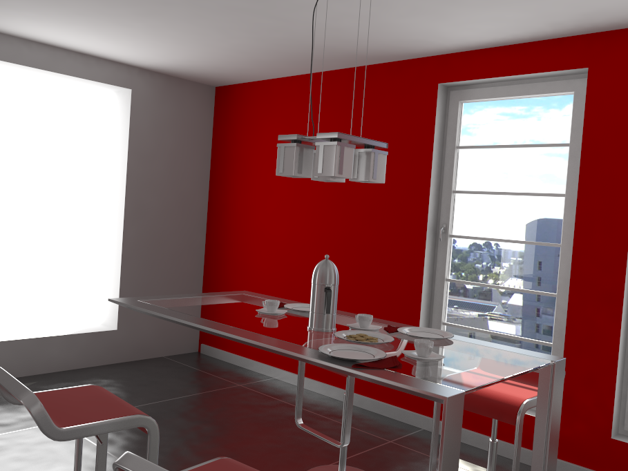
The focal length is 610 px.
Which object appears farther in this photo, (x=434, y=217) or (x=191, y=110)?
(x=191, y=110)

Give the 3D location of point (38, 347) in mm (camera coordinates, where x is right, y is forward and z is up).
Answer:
(-2197, 4858, -895)

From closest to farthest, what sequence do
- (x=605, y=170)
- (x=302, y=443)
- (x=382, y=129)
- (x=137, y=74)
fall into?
(x=605, y=170)
(x=302, y=443)
(x=382, y=129)
(x=137, y=74)

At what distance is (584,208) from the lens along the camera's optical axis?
358cm

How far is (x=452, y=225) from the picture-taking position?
4.30 metres

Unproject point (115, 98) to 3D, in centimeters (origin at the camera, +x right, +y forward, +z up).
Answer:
(-179, 547, 123)

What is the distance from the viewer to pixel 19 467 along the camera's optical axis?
10.5 feet

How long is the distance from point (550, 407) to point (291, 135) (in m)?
1.32

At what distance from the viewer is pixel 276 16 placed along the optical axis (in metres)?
3.66

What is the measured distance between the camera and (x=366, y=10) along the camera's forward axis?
11.3ft

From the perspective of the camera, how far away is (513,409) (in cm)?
250

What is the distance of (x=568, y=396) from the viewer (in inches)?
143

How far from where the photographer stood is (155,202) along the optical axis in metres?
5.55

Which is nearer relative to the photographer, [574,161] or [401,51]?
[574,161]

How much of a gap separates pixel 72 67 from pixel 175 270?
6.56 feet

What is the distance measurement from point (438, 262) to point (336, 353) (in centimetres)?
255

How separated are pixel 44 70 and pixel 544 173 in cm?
376

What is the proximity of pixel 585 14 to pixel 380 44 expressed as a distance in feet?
4.27

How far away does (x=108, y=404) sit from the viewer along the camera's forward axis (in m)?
2.08

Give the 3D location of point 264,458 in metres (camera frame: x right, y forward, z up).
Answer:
(-0.29, 3.56, -1.30)

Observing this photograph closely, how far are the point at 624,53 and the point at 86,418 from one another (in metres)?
3.31

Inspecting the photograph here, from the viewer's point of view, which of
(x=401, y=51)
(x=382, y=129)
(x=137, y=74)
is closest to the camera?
(x=401, y=51)

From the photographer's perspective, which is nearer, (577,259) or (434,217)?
(577,259)
